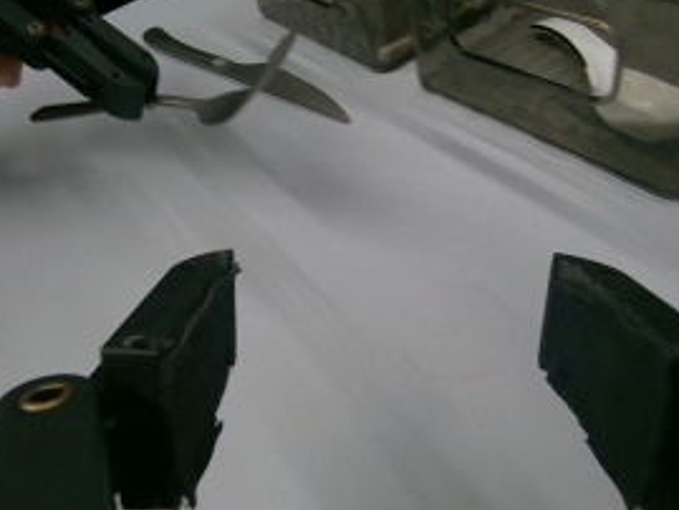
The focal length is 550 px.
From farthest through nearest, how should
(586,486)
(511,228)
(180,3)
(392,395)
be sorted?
(180,3) > (511,228) > (392,395) > (586,486)

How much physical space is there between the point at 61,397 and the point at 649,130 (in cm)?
20.5

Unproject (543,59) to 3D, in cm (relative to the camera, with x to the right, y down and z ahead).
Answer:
(10.6, -10.2, 28.4)

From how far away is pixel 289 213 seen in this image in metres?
0.254

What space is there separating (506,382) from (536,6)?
0.446ft

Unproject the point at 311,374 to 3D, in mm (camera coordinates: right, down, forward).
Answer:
(-10, 42, 194)

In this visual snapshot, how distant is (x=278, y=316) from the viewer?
8.46 inches

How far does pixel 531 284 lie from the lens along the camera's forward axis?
0.198 metres

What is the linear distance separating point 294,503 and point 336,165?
157 millimetres

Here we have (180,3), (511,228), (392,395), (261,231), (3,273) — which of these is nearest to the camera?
(392,395)

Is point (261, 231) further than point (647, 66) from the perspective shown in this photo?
Yes

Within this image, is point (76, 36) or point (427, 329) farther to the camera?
point (76, 36)

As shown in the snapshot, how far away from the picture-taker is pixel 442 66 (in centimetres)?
26.9

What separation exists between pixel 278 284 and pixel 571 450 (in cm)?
12.2

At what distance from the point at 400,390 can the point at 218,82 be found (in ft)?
0.828

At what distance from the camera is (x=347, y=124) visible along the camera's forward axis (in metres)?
0.289

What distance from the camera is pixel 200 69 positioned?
0.370m

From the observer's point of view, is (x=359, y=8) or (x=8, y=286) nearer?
(x=8, y=286)

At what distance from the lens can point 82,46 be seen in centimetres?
22.2

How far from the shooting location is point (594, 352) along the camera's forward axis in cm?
8.5

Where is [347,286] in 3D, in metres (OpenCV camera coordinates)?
(0.003, 0.012, 0.217)

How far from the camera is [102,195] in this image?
11.81 inches

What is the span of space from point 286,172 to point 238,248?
51 mm
